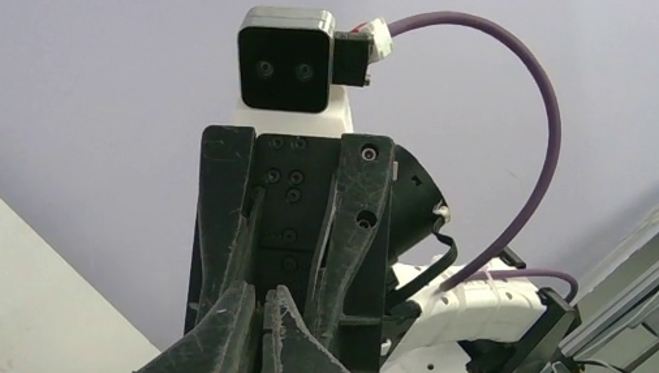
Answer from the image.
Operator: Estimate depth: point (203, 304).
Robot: It's 18.5 cm away.
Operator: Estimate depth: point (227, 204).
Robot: It's 21.5 cm away.
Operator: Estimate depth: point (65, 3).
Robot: It's 78.4 cm away.
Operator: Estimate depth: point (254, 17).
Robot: It's 25.4 cm away.
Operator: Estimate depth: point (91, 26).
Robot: It's 78.7 cm away.
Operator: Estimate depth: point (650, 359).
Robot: It's 82.2 cm away.
